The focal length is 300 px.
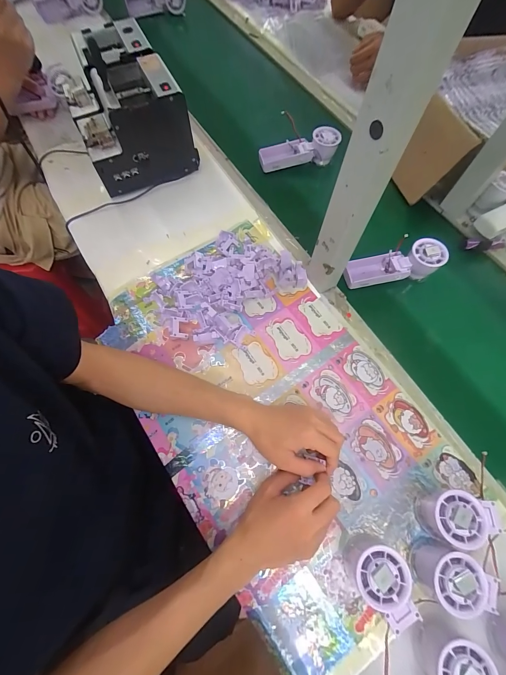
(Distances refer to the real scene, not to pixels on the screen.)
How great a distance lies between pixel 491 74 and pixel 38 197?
3.530 feet

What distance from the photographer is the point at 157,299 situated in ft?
1.62

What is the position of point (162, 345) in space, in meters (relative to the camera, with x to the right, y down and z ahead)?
(-0.144, 0.013, 0.472)

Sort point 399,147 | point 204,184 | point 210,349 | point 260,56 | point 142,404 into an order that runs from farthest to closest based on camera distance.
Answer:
1. point 260,56
2. point 204,184
3. point 210,349
4. point 142,404
5. point 399,147

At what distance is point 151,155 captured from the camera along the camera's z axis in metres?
0.56

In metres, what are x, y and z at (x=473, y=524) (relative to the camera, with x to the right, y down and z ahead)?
(0.250, 0.212, 0.336)

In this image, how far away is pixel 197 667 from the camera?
593mm

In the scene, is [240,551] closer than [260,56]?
Yes

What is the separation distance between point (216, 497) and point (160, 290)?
0.33 meters

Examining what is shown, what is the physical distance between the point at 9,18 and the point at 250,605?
1.00 metres

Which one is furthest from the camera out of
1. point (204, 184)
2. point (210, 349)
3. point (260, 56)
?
point (260, 56)

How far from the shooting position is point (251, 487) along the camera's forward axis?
399mm

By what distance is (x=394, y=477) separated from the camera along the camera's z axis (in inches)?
15.82

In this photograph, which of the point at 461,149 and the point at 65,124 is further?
the point at 65,124

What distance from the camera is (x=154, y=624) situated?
290mm

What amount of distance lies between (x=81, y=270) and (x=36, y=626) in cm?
100.5

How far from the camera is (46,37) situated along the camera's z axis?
901 mm

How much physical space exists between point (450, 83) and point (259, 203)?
1.459 ft

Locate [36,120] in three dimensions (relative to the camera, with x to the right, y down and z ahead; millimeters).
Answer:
(-516, -517, 707)

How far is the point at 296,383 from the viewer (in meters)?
0.45

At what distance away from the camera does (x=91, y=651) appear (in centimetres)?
28.0

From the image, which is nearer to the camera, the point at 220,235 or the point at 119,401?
the point at 119,401

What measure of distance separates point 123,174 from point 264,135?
0.72m
